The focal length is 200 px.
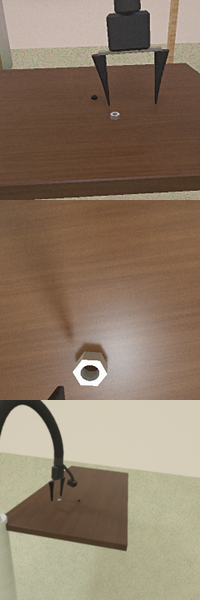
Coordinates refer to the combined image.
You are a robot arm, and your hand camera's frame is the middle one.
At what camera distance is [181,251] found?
0.325 feet

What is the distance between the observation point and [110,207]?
9.6 cm

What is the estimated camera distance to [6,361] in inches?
5.03

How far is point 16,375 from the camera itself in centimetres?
13.0

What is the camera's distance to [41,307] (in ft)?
0.38

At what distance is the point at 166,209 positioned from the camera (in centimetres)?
9.4
